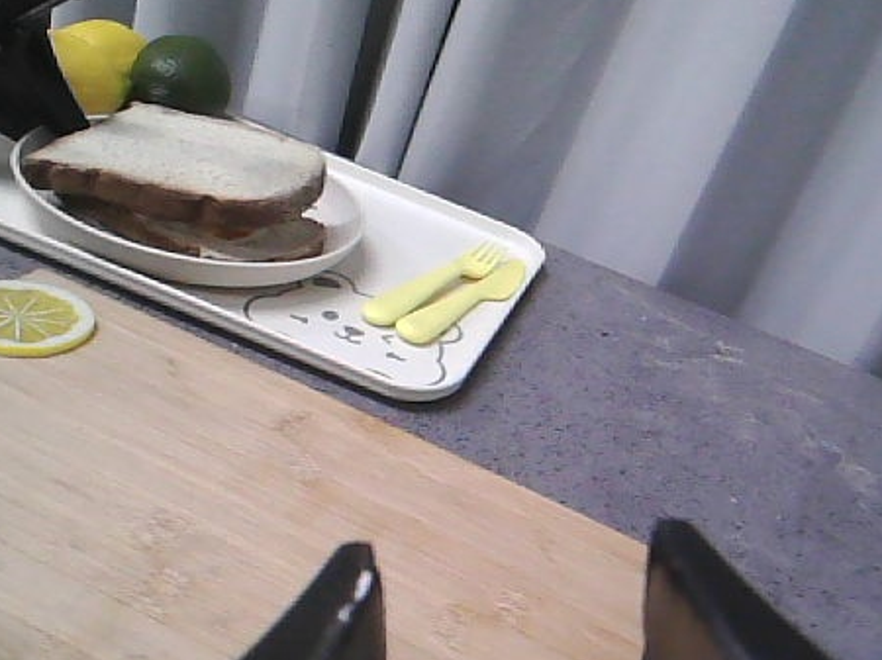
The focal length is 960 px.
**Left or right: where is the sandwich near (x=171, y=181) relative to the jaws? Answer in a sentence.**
That's left.

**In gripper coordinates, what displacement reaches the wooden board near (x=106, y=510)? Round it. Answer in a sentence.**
Go 14 cm left, 11 cm down and 20 cm forward.

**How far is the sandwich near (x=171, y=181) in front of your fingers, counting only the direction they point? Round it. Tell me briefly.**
41 cm forward.

